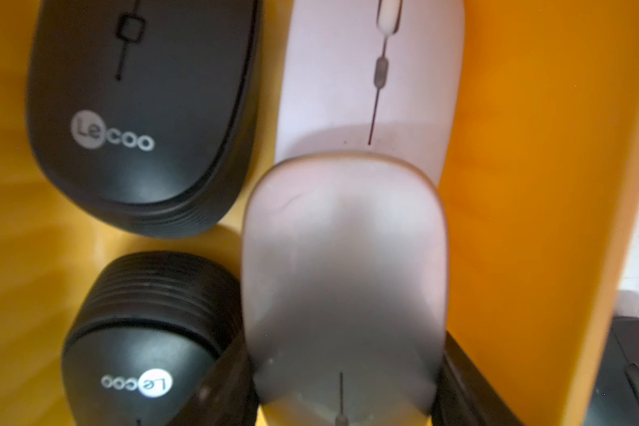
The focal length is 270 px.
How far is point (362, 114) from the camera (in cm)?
8.2
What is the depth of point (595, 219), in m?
0.060
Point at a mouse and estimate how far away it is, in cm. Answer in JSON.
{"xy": [377, 24], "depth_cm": 8.1}
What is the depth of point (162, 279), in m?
0.093
